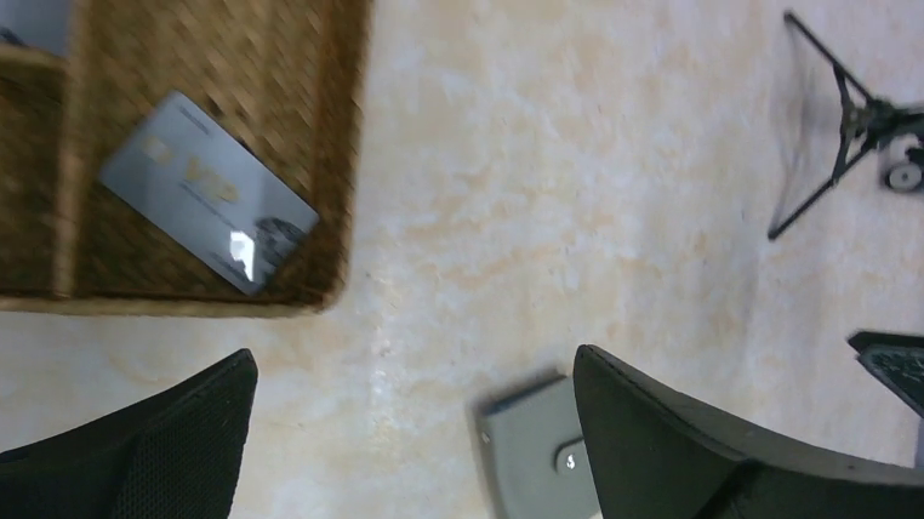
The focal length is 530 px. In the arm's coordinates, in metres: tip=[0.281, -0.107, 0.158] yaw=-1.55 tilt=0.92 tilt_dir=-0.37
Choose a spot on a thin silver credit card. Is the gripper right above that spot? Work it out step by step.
Thin silver credit card: pixel (183, 172)
Going straight down, the gripper lands at: (298, 317)
Offset right in the picture ≈ -0.055 m
Offset up in the picture ≈ 0.069 m
Picture right, in the arm's axes = (cos(yaw), sin(yaw)) = (cos(-1.55), sin(-1.55)) = (0.021, -1.000)
Picture up, in the arm's axes = (-sin(yaw), cos(yaw)) = (1.000, 0.021)
Move = offset right × picture right + offset up × picture up = -0.055 × (0.021, -1.000) + 0.069 × (1.000, 0.021) = (0.068, 0.056) m
Goal = tip + move = (0.281, -0.107) + (0.068, 0.056) = (0.349, -0.051) m
Length of the move = √(0.068² + 0.056²) = 0.088 m
Lined up (within 0.02 m)? 0.088 ≥ 0.02, so no
